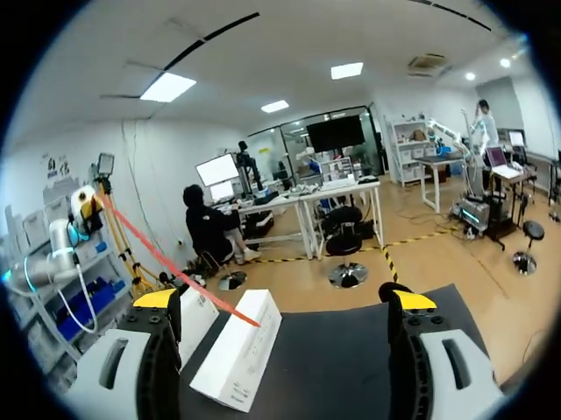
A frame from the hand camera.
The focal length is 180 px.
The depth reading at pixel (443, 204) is 7.2 feet.
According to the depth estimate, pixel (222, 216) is 5.7 feet from the camera.
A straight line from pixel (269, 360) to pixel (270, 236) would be 9.5 feet long.
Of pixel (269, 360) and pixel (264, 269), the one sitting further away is pixel (264, 269).
